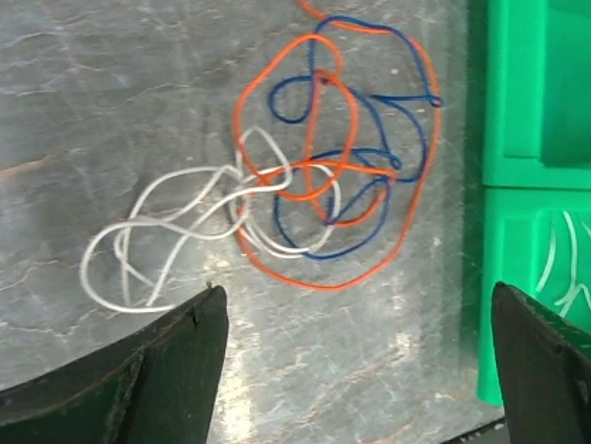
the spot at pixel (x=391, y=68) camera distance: 29 centimeters
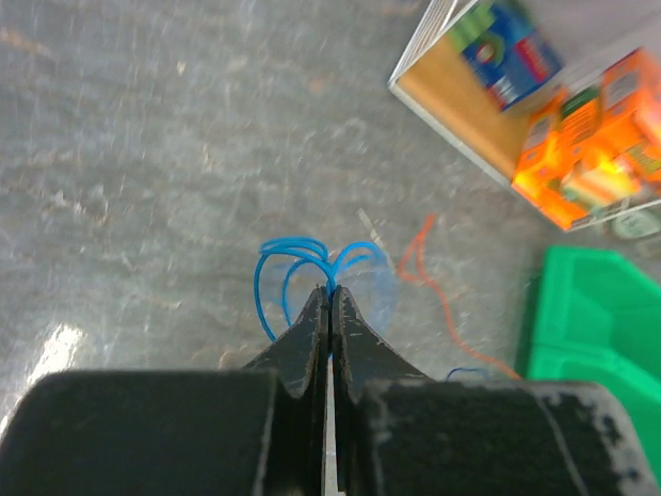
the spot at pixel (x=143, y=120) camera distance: 33 centimeters
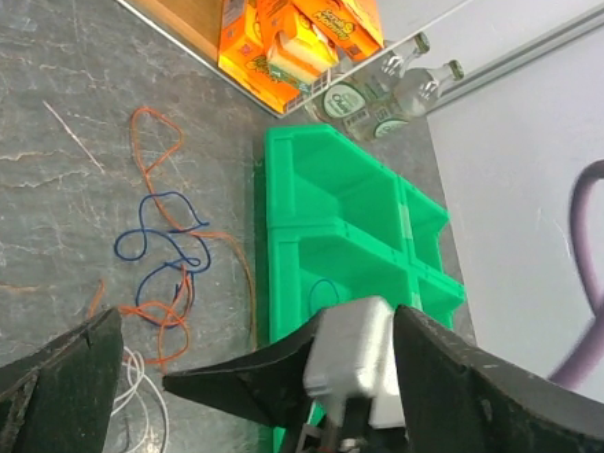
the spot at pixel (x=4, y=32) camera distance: 40 centimeters
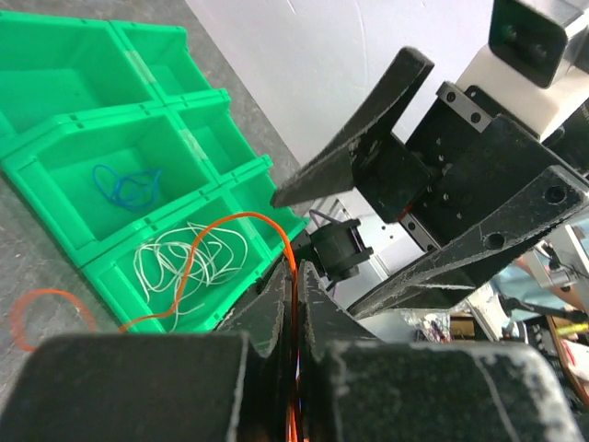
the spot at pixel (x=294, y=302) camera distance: 10 centimeters
